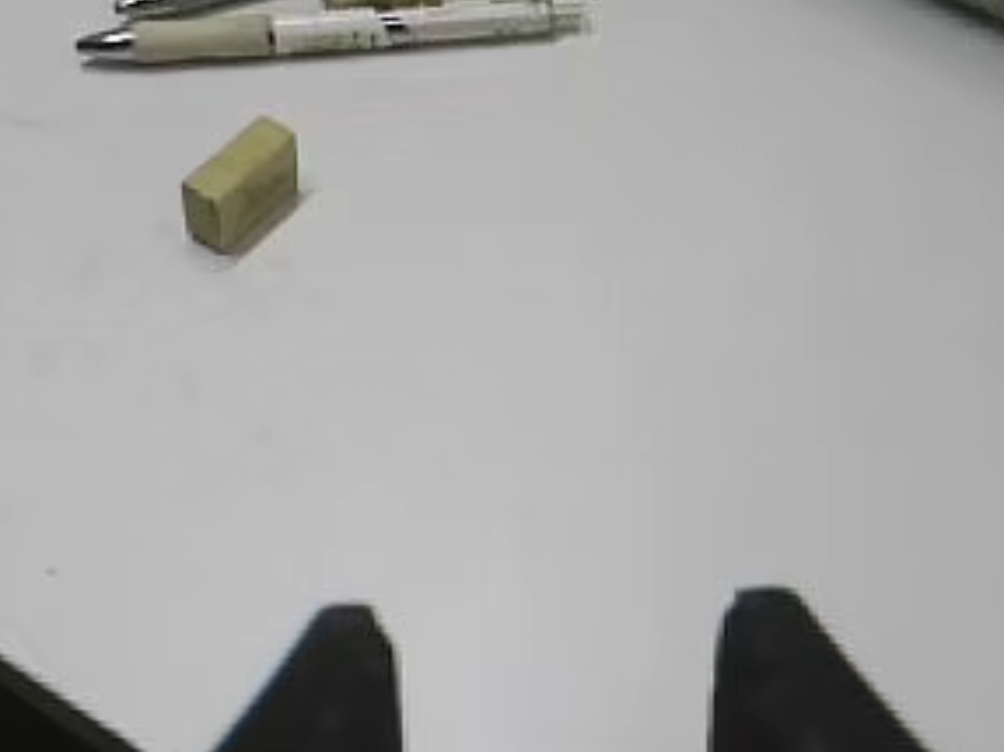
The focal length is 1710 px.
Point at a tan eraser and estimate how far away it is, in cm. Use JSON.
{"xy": [243, 187], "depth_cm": 43.4}
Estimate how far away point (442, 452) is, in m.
0.411
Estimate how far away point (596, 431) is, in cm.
41.7
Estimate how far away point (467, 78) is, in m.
0.491
